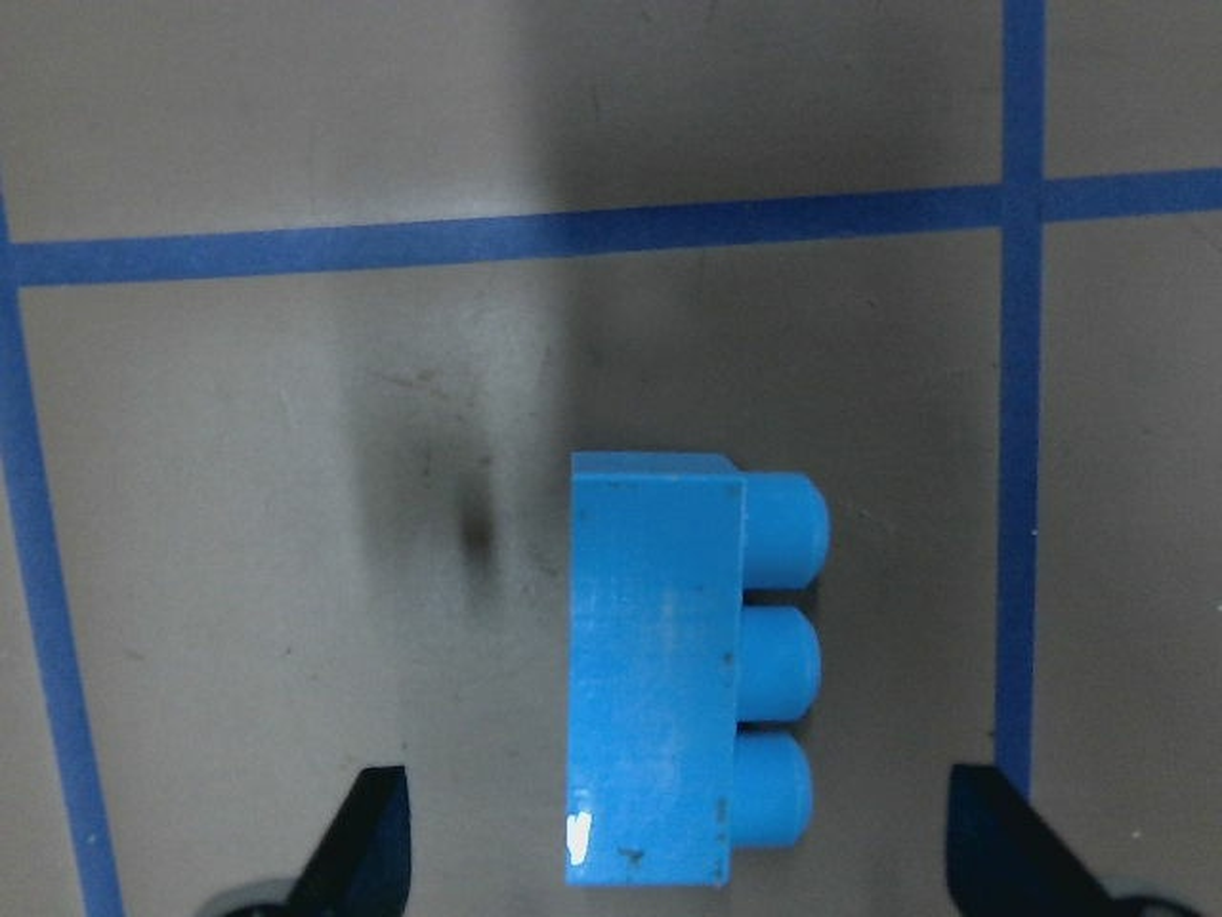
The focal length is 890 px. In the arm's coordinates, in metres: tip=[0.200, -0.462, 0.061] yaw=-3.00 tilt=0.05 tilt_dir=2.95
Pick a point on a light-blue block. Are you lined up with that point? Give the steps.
Light-blue block: pixel (673, 663)
Spot straight below the gripper: (666, 706)
Offset right in the image ~ 0.001 m
Offset up in the image ~ 0.010 m
Image right, in the arm's axes = (cos(yaw), sin(yaw)) = (cos(-3.00), sin(-3.00)) = (-0.990, -0.141)
Image up, in the arm's axes = (-sin(yaw), cos(yaw)) = (0.141, -0.990)
Move = offset right * image right + offset up * image up = 0.001 * (-0.990, -0.141) + 0.010 * (0.141, -0.990) = (0.000, -0.010) m
Goal = tip + move = (0.200, -0.462) + (0.000, -0.010) = (0.200, -0.472) m
Distance to move = sqrt(0.000**2 + (-0.010)**2) = 0.010 m
Lined up (within 0.02 m)? 0.010 < 0.02, so yes
